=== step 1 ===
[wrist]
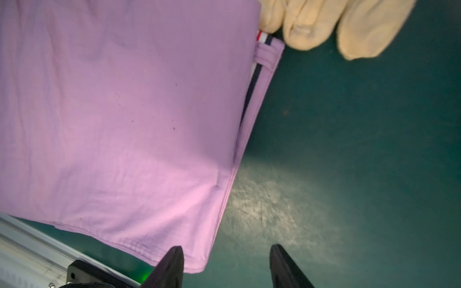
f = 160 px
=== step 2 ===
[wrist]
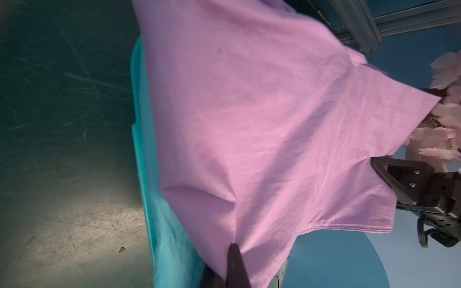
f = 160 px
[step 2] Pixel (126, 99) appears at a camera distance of 0.20 metres.
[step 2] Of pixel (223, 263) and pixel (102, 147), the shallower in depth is pixel (223, 263).
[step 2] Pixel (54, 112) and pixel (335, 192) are 0.36 metres apart.
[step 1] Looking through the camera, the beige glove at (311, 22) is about 0.12 metres away.
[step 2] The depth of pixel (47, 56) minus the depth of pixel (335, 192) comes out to -0.10 metres.
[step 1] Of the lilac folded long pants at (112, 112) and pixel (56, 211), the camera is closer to the lilac folded long pants at (112, 112).
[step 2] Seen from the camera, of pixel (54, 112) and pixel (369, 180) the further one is pixel (369, 180).
